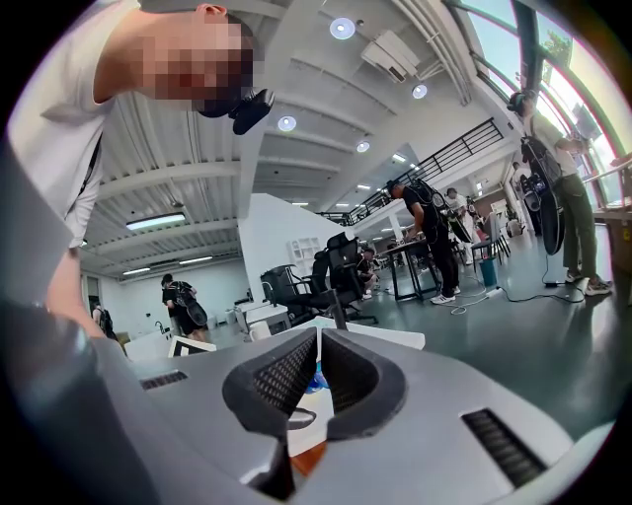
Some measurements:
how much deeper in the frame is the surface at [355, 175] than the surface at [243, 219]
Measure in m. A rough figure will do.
Around 4.0 meters

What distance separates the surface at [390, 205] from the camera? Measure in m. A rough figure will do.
Around 6.2 meters

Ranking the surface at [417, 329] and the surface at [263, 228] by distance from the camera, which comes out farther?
The surface at [263, 228]

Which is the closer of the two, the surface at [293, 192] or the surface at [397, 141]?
The surface at [397, 141]

